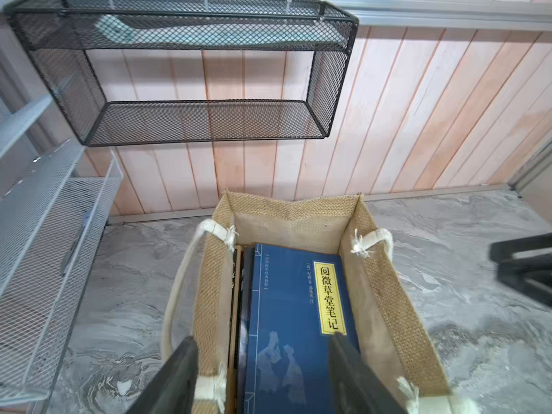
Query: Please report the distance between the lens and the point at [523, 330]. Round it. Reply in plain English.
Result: It's about 0.44 metres away.
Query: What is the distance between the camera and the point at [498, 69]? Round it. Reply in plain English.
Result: 0.50 metres from the camera.
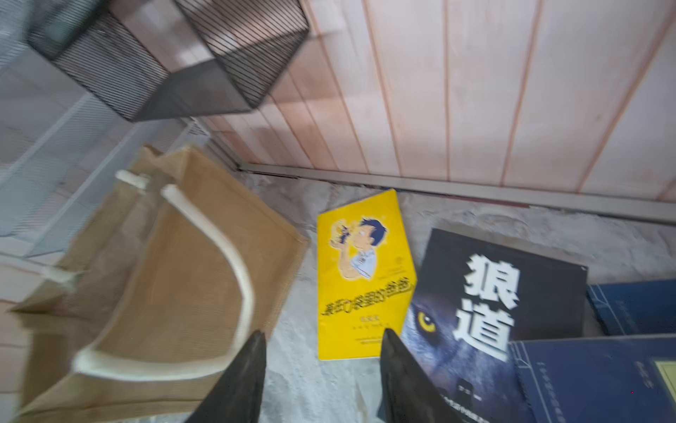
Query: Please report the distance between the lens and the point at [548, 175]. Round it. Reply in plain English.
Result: It's about 0.31 metres away.
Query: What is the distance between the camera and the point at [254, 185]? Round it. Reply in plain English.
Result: 0.60 metres from the camera.
